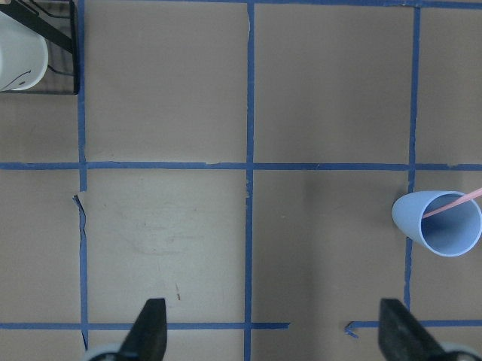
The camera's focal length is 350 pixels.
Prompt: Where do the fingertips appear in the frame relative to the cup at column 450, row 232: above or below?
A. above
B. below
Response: B. below

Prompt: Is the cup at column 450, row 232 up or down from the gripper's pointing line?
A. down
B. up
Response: A. down

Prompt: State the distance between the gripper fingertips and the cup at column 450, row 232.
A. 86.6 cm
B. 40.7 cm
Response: B. 40.7 cm

